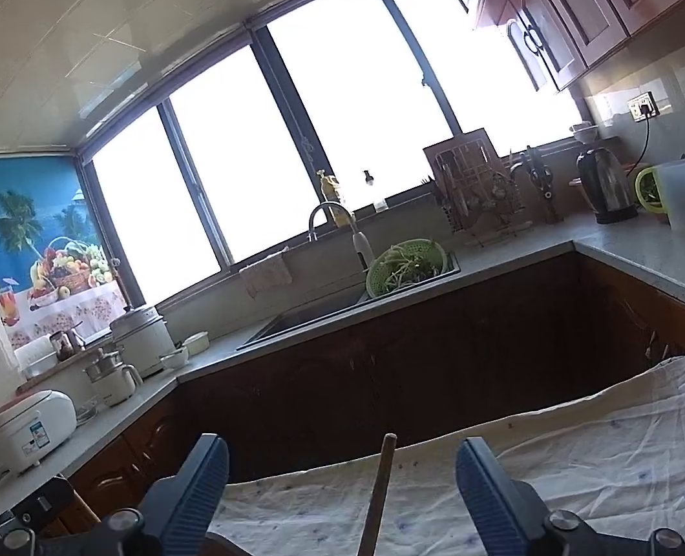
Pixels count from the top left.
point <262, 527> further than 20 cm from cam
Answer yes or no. Yes
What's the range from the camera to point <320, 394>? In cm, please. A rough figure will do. Roughly 125 cm.
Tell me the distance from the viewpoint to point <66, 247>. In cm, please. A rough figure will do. Maybe 181 cm.
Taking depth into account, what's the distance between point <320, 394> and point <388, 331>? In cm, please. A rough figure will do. About 31 cm.
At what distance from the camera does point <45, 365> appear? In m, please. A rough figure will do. Roughly 1.34 m.
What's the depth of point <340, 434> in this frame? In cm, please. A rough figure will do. Somewhere near 127 cm.
